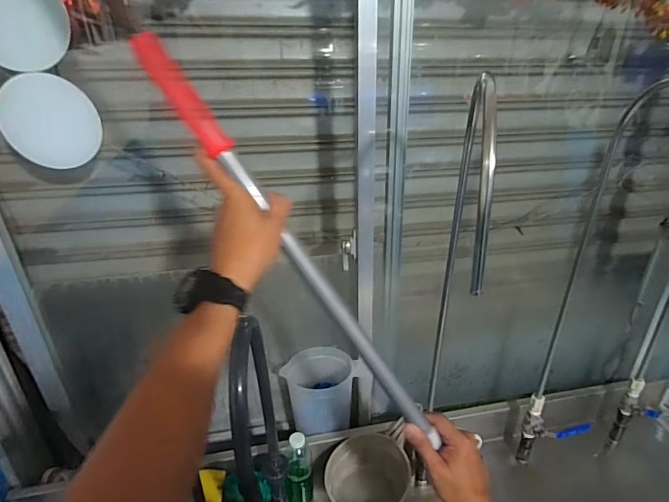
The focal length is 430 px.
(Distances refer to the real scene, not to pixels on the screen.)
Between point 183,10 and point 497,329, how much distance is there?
0.948 m

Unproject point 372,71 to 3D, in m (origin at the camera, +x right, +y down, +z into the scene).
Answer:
(0.062, -0.287, 0.680)

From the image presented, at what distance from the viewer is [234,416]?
50.3cm

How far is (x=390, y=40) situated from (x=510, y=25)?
0.405 metres

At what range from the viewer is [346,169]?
0.960 m

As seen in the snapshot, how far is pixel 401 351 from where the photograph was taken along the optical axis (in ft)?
3.213

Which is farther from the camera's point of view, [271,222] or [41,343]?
[41,343]

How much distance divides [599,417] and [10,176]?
143.8cm

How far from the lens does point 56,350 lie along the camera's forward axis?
0.873 m

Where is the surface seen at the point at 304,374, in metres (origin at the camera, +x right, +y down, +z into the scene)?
(-0.067, 0.283, 0.978)

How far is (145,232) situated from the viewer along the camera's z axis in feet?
3.271

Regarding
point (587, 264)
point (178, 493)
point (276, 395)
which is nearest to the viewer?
point (178, 493)

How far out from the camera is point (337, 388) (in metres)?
0.895

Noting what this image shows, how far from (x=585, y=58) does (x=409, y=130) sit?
50.1cm

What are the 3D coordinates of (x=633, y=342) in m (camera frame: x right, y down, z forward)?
(0.735, 0.223, 1.000)

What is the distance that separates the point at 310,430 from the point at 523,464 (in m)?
0.485

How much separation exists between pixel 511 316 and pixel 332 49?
28.40 inches

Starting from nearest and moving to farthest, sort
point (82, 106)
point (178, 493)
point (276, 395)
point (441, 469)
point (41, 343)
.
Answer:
point (178, 493)
point (441, 469)
point (82, 106)
point (41, 343)
point (276, 395)

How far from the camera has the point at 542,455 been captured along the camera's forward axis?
3.342ft

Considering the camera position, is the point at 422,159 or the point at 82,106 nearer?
the point at 82,106

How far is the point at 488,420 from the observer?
95.2cm

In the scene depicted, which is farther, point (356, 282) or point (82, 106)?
point (356, 282)

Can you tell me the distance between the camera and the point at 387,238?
867 mm
